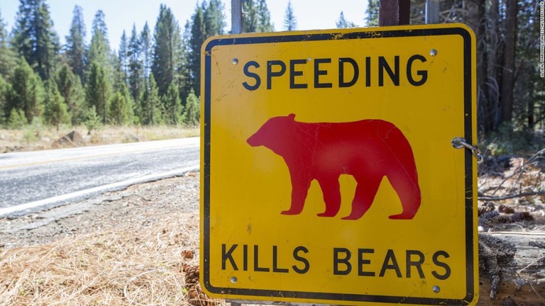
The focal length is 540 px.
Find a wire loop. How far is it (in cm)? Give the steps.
Position in the image: (468, 146)
Opposite edges: (453, 139), (484, 159)
Apparent size = sqrt((484 - 453)^2 + (159 - 139)^2) = 37 px
Actual size: about 8.0 cm
Distance = focal length * actual size / apparent size = 540 * 8.0 / 37 = 116.8 cm
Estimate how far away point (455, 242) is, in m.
1.19
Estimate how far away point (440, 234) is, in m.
1.20
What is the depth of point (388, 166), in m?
1.20
